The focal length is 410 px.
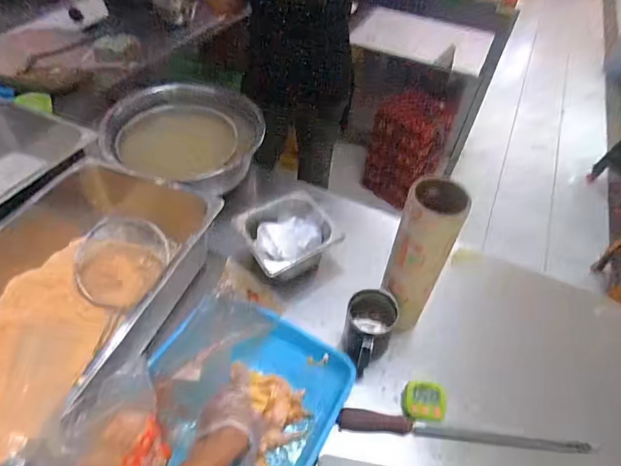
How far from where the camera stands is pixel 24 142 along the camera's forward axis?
3.373 ft

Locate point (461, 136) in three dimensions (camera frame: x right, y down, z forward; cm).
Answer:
(76.8, -49.2, 209.4)

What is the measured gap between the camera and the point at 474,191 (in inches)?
88.15

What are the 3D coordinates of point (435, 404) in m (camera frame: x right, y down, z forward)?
(0.208, 0.286, 0.688)

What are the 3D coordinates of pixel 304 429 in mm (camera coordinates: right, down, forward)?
(-9, 311, 652)

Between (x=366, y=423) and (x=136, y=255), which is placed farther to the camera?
(x=136, y=255)

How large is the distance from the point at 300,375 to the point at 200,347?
181 mm

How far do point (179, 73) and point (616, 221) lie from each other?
235.6 cm

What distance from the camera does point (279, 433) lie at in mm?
641

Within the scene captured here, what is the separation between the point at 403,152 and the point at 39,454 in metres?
1.733

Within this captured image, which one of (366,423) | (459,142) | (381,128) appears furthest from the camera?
(459,142)

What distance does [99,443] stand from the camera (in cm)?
51.1

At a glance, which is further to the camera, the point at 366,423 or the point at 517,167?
the point at 517,167

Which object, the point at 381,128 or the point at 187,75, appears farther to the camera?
the point at 381,128

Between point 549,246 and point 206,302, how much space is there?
73.48 inches

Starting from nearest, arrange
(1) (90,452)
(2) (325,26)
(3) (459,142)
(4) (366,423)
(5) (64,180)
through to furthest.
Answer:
1. (1) (90,452)
2. (4) (366,423)
3. (5) (64,180)
4. (2) (325,26)
5. (3) (459,142)

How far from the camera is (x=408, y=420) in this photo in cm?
66.8

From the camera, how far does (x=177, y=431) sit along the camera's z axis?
63.3 centimetres

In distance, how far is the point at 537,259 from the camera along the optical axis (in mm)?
2018

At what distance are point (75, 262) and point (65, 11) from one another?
1.063m

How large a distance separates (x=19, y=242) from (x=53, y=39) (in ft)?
2.924

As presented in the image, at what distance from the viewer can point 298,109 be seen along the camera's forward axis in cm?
160.3

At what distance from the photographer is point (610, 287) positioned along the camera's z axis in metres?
1.841
